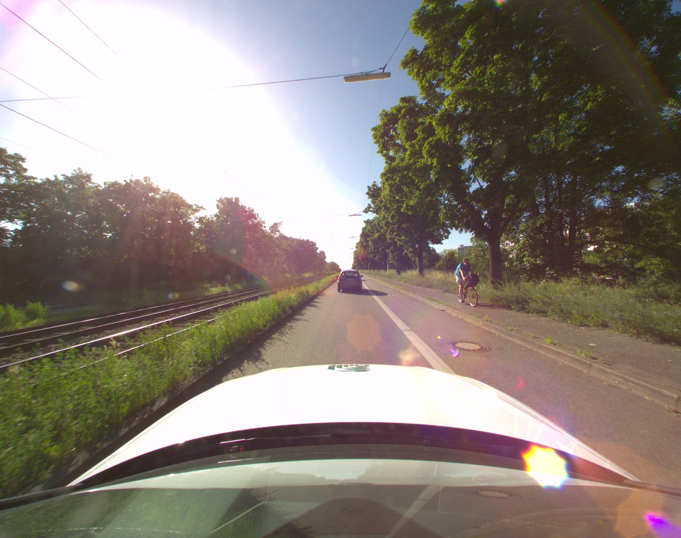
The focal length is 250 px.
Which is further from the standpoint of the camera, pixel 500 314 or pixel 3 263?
pixel 3 263

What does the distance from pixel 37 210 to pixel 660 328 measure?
3800cm

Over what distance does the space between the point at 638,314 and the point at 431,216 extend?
19799 mm

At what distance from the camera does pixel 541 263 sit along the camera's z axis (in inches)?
519

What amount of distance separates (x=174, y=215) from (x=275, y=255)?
2560 centimetres

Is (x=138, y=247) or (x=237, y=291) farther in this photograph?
(x=138, y=247)

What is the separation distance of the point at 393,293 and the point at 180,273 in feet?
113

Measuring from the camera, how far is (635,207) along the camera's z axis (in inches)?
446

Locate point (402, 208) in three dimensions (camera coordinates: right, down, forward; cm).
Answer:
(335, -339, 1492)

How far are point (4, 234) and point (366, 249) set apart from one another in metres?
50.2

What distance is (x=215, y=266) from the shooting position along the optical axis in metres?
43.9

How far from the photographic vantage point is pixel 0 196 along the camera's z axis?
1913 cm

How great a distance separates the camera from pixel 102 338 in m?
6.61

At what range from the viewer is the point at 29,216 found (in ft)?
64.0

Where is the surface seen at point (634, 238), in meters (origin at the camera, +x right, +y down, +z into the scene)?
(15.08, -1.51, 13.31)

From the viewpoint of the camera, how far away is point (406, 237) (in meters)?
23.4

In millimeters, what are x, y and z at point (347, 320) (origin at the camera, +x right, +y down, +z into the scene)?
(69, 1562, 7578)

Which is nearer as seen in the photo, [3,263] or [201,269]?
[3,263]

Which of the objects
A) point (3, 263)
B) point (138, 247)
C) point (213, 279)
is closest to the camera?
point (3, 263)

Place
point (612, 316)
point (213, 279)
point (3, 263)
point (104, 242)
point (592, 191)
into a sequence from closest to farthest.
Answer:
point (612, 316) → point (592, 191) → point (3, 263) → point (104, 242) → point (213, 279)

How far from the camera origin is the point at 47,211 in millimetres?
21686

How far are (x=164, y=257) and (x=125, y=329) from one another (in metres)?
27.0

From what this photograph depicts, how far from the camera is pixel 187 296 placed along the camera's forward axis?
52.1ft
